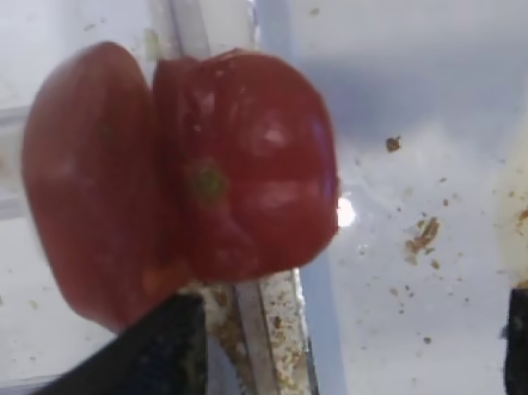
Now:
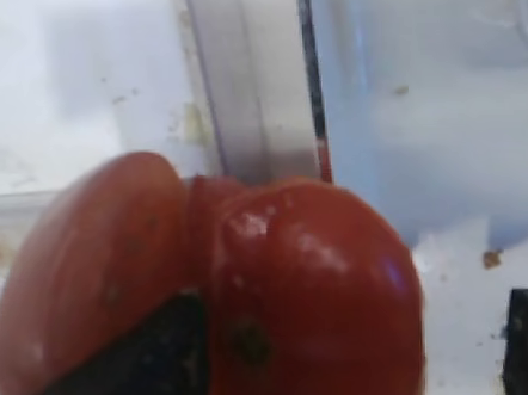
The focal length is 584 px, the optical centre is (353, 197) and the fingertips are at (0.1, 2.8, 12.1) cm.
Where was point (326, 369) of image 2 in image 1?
[266, 190]
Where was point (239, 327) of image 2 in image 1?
[199, 169]
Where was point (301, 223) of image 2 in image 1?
[242, 80]
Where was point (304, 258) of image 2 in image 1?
[246, 105]
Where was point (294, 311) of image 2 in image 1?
[240, 148]
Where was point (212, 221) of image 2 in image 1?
[175, 84]
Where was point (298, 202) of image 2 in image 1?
[239, 65]
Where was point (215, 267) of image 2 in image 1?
[180, 119]
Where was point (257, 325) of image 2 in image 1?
[212, 164]
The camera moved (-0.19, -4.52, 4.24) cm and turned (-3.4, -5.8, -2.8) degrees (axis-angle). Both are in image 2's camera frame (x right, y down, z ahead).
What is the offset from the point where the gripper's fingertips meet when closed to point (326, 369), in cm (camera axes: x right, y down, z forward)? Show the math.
Match in image 1: (266, 190)
Lens distortion: small
Without the rotation = (266, 190) rotated by (3.4, 5.8, 2.8) degrees = (327, 153)
Disparity in y = 153 - 369 = -216 px
Pixels from centre = 153 - 197 = -44 px
Depth = (focal length · move down - pixels from centre · move ahead) / disparity = (584 · (-4.52) - (-44) · 4.24) / (-216) = (-2639.68 - (-186.56)) / (-216) = -2453.12 / (-216) = 11.4 cm
Right of the camera = (x - centre x) · depth / focal length = (326 - 353) · 11.4 / 584 = -0.5 cm
Down from the camera = (y - centre y) · depth / focal length = (369 - 197) · 11.4 / 584 = 3.4 cm
Offset = (right, down, depth) - fingertips = (-0.5, 3.4, 11.4) - (0.1, 2.8, 12.1) = (-0.6, 0.6, -0.7) cm
Is that point where the fingertips would close? yes
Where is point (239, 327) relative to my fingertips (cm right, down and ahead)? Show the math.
Match in image 1: (199, 169)
Lens distortion: small
Without the rotation = (199, 169) rotated by (3.4, 5.8, 2.8) degrees = (263, 129)
Disparity in y = 129 - 327 = -198 px
Pixels from centre = 129 - 197 = -68 px
Depth = (focal length · move down - pixels from centre · move ahead) / disparity = (584 · (-4.52) - (-68) · 4.24) / (-198) = (-2639.68 - (-288.32)) / (-198) = -2351.36 / (-198) = 11.9 cm
Right of the camera = (x - centre x) · depth / focal length = (239 - 353) · 11.9 / 584 = -2.3 cm
Down from the camera = (y - centre y) · depth / focal length = (327 - 197) · 11.9 / 584 = 2.6 cm
Offset = (right, down, depth) - fingertips = (-2.3, 2.6, 11.9) - (0.1, 2.8, 12.1) = (-2.4, -0.2, -0.2) cm
Is that point where the fingertips would close? maybe
